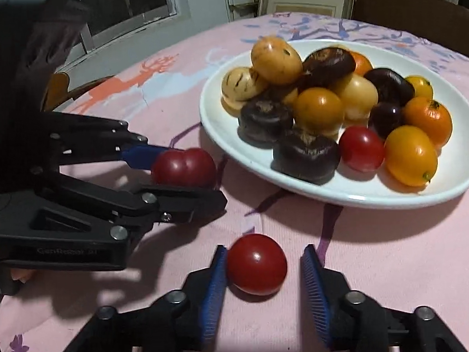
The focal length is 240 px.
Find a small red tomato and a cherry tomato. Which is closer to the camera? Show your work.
Small red tomato: at (255, 262), depth ≈ 10.2 cm
Cherry tomato: at (191, 166), depth ≈ 12.9 cm
Depths: 10.2 < 12.9
Closer to the camera: small red tomato
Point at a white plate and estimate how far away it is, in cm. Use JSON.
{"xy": [462, 159], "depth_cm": 13.8}
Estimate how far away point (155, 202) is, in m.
0.103
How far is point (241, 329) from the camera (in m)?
0.105
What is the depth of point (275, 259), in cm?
10.5
